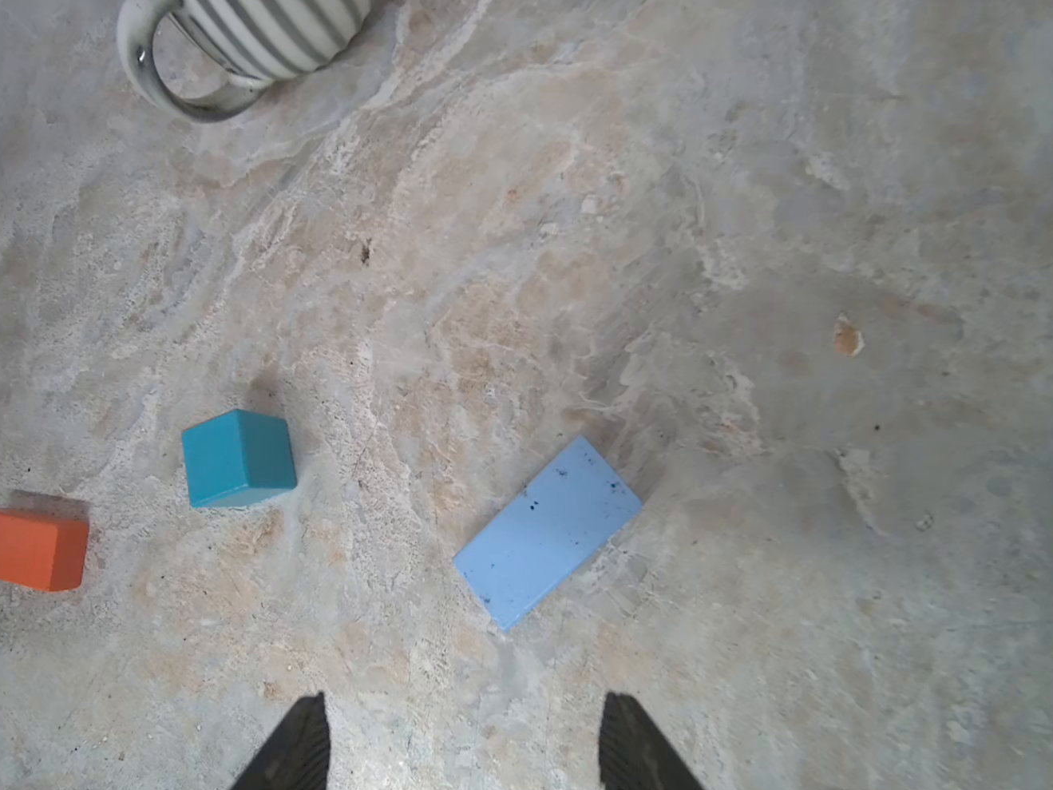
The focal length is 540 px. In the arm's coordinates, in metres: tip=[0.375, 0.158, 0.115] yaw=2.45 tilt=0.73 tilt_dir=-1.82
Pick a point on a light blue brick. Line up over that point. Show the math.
Light blue brick: at (546, 533)
Spot straight below the gripper: (558, 628)
Gap right in the picture ≈ 0.000 m
Gap up in the picture ≈ 0.031 m
Picture right, in the arm's axes = (cos(yaw), sin(yaw)) = (cos(2.45), sin(2.45)) = (-0.770, 0.638)
Picture up, in the arm's axes = (-sin(yaw), cos(yaw)) = (-0.638, -0.770)
Move = gap right × picture right + gap up × picture up = 0.000 × (-0.770, 0.638) + 0.031 × (-0.638, -0.770) = (-0.020, -0.024) m
New position = tip + move = (0.375, 0.158) + (-0.020, -0.024) = (0.355, 0.134) m
Length of the move = √((-0.020)² + (-0.024)²) = 0.031 m
Lined up already (within 0.02 m)? 0.031 ≥ 0.02, so no
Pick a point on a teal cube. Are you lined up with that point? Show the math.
Teal cube: at (239, 457)
Spot straight below the gripper: (558, 628)
Gap right in the picture ≈ -0.112 m
Gap up in the picture ≈ 0.057 m
Picture right, in the arm's axes = (cos(yaw), sin(yaw)) = (cos(2.45), sin(2.45)) = (-0.770, 0.638)
Picture up, in the arm's axes = (-sin(yaw), cos(yaw)) = (-0.638, -0.770)
Move = gap right × picture right + gap up × picture up = -0.112 × (-0.770, 0.638) + 0.057 × (-0.638, -0.770) = (0.050, -0.115) m
New position = tip + move = (0.375, 0.158) + (0.050, -0.115) = (0.425, 0.043) m
Length of the move = √(0.050² + (-0.115)²) = 0.125 m
Lined up (within 0.02 m)? 0.125 ≥ 0.02, so no
